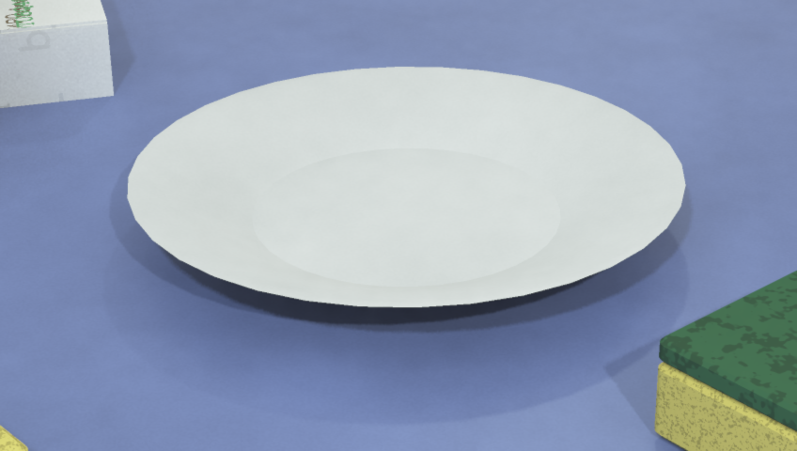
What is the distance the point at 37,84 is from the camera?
0.62 m

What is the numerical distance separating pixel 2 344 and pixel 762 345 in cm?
19.9

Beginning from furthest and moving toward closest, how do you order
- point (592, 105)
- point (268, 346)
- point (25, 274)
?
1. point (592, 105)
2. point (25, 274)
3. point (268, 346)

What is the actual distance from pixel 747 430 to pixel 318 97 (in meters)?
0.23

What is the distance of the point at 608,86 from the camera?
0.63 m

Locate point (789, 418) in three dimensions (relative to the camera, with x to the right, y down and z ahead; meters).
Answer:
(0.086, 0.043, 0.399)

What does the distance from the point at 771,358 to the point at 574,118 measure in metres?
0.17

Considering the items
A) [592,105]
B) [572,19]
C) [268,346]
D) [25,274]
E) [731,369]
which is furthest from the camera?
[572,19]

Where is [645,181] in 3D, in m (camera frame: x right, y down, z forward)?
(0.072, -0.013, 0.530)

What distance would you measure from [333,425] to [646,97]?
0.744ft

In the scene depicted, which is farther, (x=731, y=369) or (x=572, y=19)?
(x=572, y=19)

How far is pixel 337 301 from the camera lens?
1.518ft

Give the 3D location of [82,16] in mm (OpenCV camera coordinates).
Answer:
(-109, -72, 622)

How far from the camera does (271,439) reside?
0.44m

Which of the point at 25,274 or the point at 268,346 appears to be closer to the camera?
the point at 268,346

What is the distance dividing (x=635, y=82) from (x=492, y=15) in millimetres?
83

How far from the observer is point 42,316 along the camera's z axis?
49.3 centimetres

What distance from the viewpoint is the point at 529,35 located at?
678mm

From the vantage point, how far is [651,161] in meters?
0.54

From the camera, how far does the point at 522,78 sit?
0.59 metres

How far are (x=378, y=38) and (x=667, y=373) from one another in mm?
280

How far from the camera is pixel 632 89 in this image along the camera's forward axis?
630mm

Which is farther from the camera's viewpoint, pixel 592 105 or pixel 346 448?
pixel 592 105
